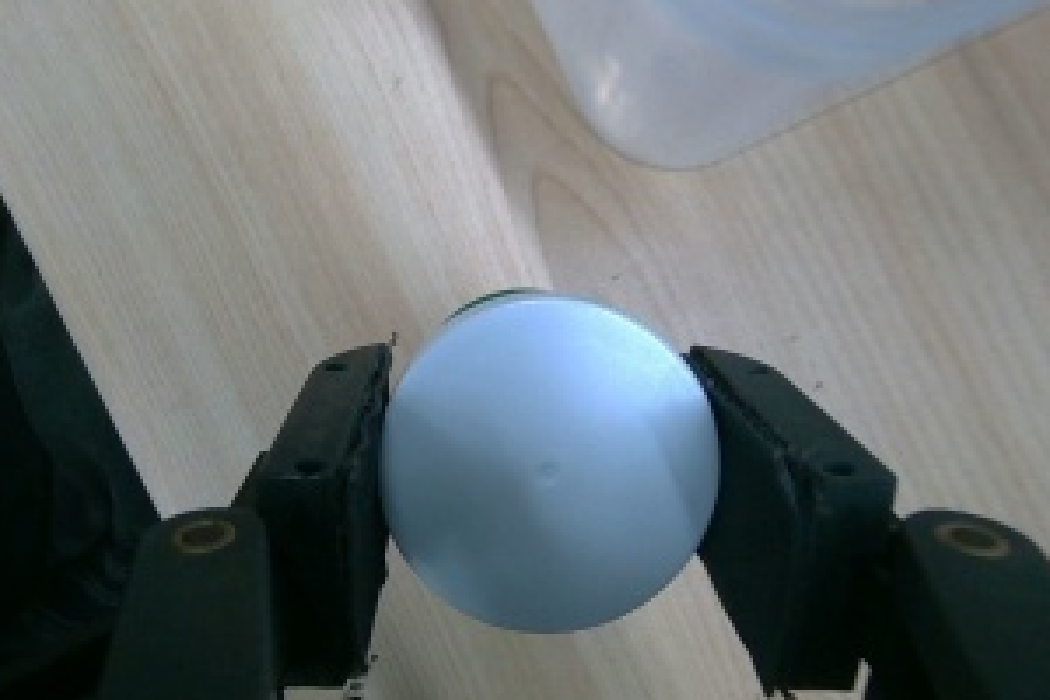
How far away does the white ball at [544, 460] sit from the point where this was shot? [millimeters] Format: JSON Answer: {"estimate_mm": 83}
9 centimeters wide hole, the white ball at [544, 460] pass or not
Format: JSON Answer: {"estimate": true}
